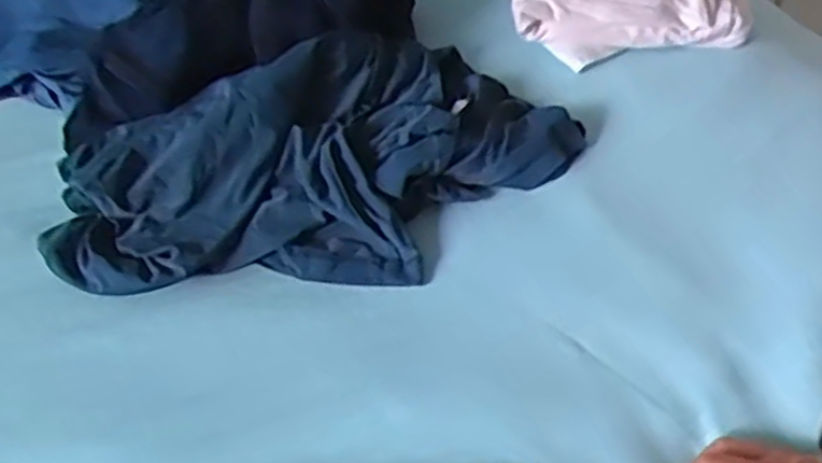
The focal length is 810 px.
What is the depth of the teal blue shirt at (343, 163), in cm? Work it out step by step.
Edge pixels: (59, 167), (584, 146)
Physical size ≈ 33.4 cm
Apparent size = sqrt((584 - 59)^2 + (167 - 146)^2) = 525 px
Depth = focal length * physical size / apparent size = 810 * 33.4 / 525 = 51.5 cm
